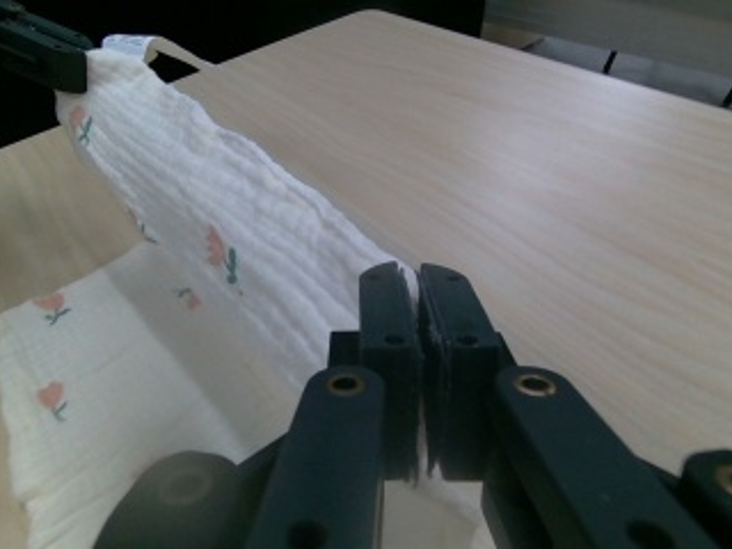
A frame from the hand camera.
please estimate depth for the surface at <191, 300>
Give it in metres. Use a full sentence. In this image, the depth of the surface at <191, 300> is roughly 0.30 m.
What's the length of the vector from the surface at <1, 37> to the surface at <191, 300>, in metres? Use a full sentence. The direct distance between the surface at <1, 37> and the surface at <191, 300> works out to 0.16 m.
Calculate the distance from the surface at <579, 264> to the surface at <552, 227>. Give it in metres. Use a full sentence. The Euclidean distance from the surface at <579, 264> to the surface at <552, 227> measures 0.04 m.
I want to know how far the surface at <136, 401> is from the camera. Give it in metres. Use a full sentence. From the lens, the surface at <136, 401> is about 0.25 m away.
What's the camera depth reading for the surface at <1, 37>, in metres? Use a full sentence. The surface at <1, 37> is at a depth of 0.24 m.
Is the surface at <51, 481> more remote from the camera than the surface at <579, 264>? nope
